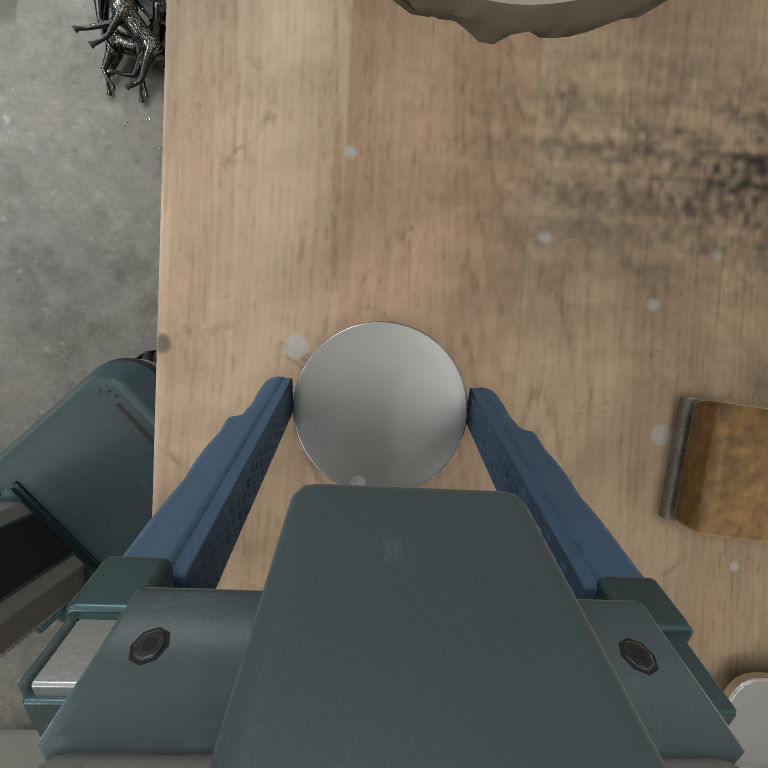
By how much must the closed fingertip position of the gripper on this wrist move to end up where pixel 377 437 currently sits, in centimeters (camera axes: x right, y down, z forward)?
(-0.1, 1.6, -0.9)

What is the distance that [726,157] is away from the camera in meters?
0.223

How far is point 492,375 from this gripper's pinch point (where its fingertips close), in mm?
88

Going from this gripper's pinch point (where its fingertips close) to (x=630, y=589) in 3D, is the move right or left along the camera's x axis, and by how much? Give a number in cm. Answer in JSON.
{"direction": "right", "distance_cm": 5.0}

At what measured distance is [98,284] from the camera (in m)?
1.055

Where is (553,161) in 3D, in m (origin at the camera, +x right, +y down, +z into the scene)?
(0.100, -0.131, 0.219)

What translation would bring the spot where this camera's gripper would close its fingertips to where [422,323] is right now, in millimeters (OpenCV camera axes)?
(24, -43, 53)

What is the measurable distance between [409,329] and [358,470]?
64 millimetres

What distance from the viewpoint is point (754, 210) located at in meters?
0.226

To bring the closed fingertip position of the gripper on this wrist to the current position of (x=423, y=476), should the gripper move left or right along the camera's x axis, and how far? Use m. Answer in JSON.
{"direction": "right", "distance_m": 0.018}

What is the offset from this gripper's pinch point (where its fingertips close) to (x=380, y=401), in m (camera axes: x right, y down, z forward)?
(0.000, 0.001, -0.009)

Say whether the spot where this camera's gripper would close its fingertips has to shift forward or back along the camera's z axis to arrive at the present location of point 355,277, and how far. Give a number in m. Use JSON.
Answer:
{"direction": "forward", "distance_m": 0.049}

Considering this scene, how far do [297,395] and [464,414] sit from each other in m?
0.072

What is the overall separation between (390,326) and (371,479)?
66mm

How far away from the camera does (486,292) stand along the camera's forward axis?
0.727ft

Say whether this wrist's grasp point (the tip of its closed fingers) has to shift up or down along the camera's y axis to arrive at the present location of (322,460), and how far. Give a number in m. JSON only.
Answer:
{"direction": "down", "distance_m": 0.026}

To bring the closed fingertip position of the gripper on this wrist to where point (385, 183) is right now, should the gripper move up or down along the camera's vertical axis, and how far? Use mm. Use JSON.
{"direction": "up", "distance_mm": 123}

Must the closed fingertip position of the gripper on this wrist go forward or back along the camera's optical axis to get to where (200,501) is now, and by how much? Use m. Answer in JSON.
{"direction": "back", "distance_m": 0.080}

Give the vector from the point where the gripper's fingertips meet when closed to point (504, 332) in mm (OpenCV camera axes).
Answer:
(73, -38, 55)

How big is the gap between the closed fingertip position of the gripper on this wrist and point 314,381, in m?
0.031
